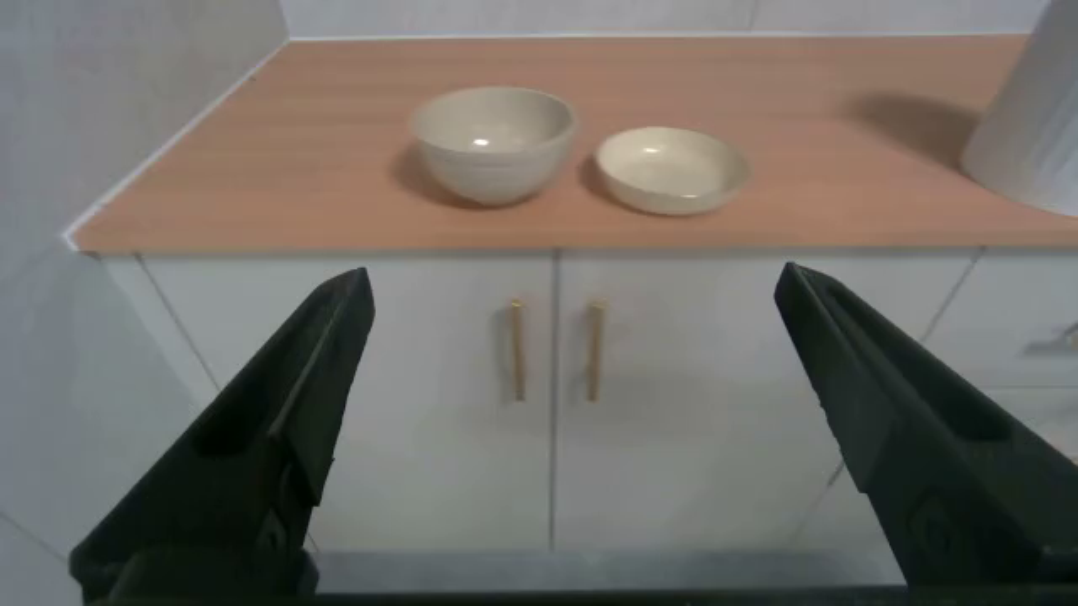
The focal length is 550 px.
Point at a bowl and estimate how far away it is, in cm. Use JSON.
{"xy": [492, 132], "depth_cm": 56.2}
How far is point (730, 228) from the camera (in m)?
0.488
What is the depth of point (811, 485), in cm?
75.3
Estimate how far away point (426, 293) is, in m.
0.542
